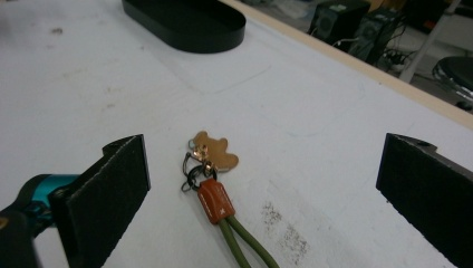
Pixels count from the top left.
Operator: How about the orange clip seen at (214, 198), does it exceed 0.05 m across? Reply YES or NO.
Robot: NO
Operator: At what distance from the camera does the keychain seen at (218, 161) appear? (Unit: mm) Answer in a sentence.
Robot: Seen from the camera, the keychain seen at (218, 161) lies at a depth of 242 mm.
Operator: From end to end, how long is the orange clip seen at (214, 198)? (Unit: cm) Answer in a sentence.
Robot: In the real world, the longest dimension of the orange clip seen at (214, 198) is about 3.7 cm.
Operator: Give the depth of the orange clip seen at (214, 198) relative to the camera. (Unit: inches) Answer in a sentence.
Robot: The distance from the camera to the orange clip seen at (214, 198) is 8.1 in.
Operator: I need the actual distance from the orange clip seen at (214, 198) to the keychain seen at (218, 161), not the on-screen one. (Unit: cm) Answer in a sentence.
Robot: The keychain seen at (218, 161) lies at a distance from the orange clip seen at (214, 198) of about 4.6 cm.
